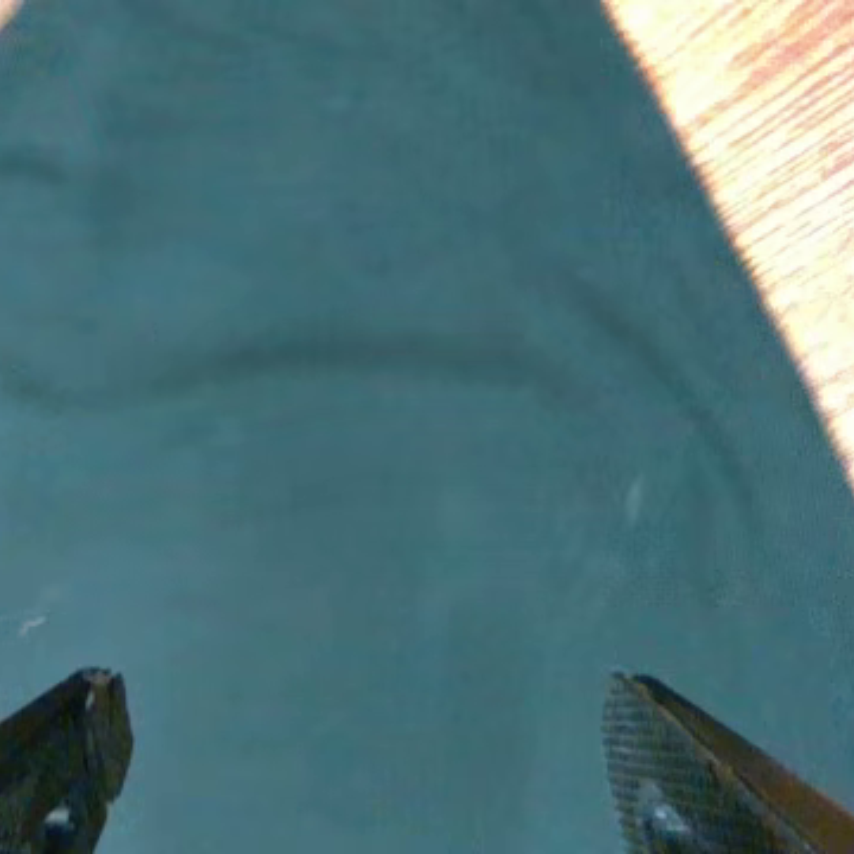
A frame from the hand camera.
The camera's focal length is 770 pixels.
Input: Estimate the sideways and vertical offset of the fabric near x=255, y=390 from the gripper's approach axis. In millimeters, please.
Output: 38 millimeters left / 25 millimeters down
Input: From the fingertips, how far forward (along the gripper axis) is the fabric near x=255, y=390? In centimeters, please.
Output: 16.6 centimeters
